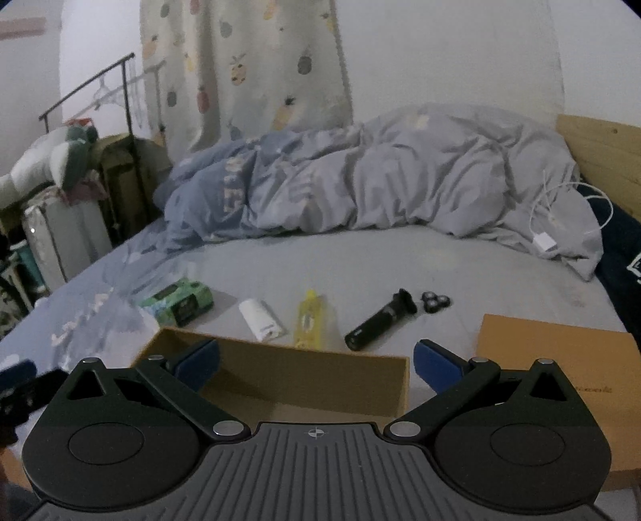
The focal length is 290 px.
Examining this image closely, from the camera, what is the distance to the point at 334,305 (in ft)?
1.719

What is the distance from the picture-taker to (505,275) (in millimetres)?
544

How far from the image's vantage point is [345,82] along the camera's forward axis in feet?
3.527

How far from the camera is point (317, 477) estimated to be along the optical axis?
45 millimetres

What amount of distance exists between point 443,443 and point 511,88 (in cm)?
140.6

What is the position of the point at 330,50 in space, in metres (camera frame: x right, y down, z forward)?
(0.059, -0.906, 1.014)

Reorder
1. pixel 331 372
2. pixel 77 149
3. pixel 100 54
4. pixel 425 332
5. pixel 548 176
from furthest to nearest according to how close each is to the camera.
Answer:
pixel 100 54 → pixel 77 149 → pixel 548 176 → pixel 425 332 → pixel 331 372

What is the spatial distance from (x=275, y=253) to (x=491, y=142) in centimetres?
73.2

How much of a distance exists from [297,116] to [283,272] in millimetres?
831

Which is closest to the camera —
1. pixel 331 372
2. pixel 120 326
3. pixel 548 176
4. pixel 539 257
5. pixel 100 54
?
pixel 331 372

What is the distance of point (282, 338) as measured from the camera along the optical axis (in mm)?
457

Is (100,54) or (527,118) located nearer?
(527,118)

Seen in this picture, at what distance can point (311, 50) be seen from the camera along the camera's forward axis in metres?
1.022

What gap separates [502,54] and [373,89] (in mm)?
613

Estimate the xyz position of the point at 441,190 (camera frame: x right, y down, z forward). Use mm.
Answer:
(345, -216, 763)

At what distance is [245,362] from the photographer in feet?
1.018

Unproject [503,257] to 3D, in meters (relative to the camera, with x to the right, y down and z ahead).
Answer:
(0.434, -0.027, 0.605)

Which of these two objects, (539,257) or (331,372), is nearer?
(331,372)

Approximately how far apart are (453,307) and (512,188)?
51.2 cm

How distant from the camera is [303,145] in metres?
1.108

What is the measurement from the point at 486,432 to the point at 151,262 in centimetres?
89.6

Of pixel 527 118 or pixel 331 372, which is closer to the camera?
pixel 331 372

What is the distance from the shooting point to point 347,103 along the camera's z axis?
43.89 inches
